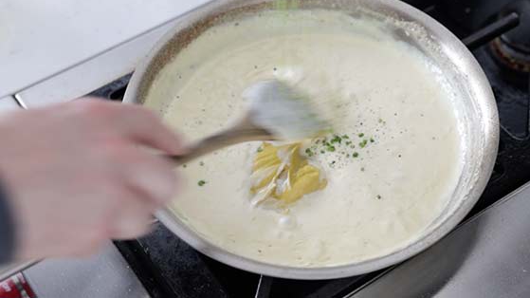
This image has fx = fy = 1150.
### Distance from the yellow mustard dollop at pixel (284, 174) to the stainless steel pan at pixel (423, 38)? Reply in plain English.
A straight line from the stainless steel pan at pixel (423, 38) to the yellow mustard dollop at pixel (284, 174) would be 0.186 metres long.

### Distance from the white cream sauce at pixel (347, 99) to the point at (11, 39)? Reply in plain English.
A straight line from the point at (11, 39) to the white cream sauce at pixel (347, 99) would be 0.309 metres long.

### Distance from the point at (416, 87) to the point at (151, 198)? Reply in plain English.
A straight line from the point at (151, 198) to the point at (416, 87) would be 0.376 metres long.

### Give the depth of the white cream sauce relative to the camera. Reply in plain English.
Seen from the camera, the white cream sauce lies at a depth of 1.012 metres.

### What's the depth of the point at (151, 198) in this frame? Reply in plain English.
The camera depth at the point at (151, 198) is 0.710 metres.

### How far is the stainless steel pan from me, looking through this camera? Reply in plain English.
The z-distance from the camera to the stainless steel pan is 1.013 metres.

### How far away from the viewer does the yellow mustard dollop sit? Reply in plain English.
Measured from the camera, the yellow mustard dollop is 0.930 metres away.

